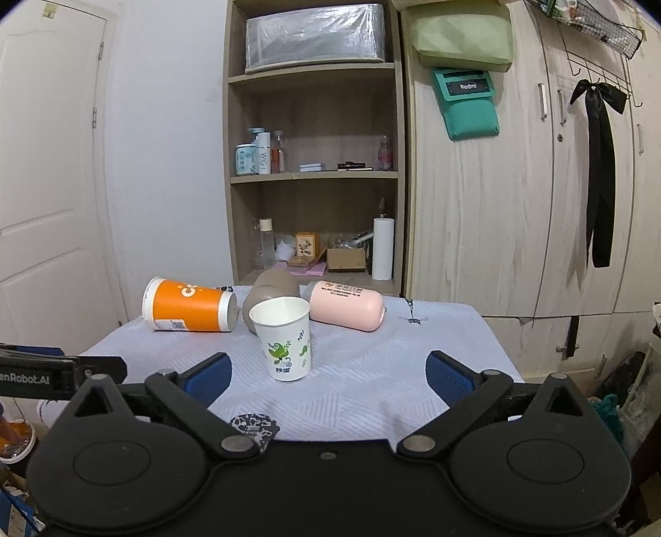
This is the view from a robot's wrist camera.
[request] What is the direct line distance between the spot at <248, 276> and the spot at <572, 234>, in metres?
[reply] 0.997 m.
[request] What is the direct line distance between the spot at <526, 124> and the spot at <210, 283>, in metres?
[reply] 1.376 m.
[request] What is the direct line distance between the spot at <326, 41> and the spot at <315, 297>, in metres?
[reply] 0.679 m.
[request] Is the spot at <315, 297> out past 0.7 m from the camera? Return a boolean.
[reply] False
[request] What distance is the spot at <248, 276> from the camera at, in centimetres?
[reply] 96.6 cm.
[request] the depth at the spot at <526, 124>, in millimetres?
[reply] 580 mm.
